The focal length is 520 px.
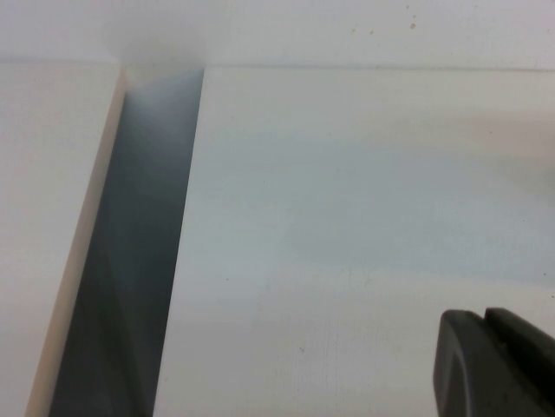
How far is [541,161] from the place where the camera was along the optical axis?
0.44 m

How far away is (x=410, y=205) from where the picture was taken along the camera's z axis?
0.39 meters

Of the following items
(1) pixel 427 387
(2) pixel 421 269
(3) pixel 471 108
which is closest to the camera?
(1) pixel 427 387

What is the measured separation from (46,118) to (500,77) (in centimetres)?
45.5

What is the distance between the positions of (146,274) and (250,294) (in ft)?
1.57

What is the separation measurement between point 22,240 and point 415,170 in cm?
29.7

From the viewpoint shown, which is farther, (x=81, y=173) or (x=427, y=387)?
(x=81, y=173)

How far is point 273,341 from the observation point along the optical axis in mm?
292

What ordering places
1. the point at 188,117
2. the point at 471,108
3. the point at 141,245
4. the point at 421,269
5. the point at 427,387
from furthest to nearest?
the point at 141,245 → the point at 188,117 → the point at 471,108 → the point at 421,269 → the point at 427,387

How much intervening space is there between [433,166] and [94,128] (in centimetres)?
29.4

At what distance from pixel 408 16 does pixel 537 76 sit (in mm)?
153

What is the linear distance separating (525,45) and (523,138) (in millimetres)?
175

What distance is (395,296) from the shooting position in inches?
12.59

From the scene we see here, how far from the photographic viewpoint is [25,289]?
321 mm

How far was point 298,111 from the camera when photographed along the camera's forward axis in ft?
1.61

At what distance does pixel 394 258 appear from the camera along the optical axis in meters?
0.34

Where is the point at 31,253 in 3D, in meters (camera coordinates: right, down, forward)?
(-0.162, 0.028, 0.344)

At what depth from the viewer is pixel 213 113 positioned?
485mm

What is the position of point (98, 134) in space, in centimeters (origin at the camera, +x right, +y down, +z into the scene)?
(-15.7, -6.7, 45.6)

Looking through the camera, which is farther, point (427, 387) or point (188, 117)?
point (188, 117)

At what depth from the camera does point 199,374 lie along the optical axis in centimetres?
27.6

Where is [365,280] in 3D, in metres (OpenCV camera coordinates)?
(0.055, 0.044, 0.330)

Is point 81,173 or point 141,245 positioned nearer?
point 81,173
